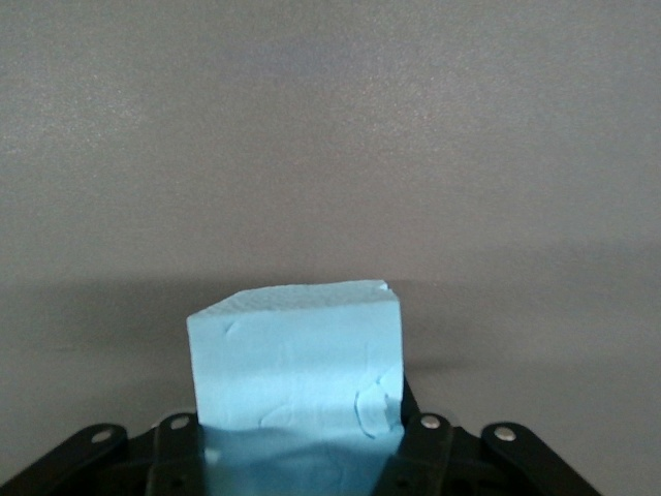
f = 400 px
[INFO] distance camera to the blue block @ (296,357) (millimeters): 112
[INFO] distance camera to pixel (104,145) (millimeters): 170
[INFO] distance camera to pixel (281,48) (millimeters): 167
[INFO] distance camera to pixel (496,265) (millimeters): 183
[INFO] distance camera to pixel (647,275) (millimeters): 186
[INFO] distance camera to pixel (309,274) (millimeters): 181
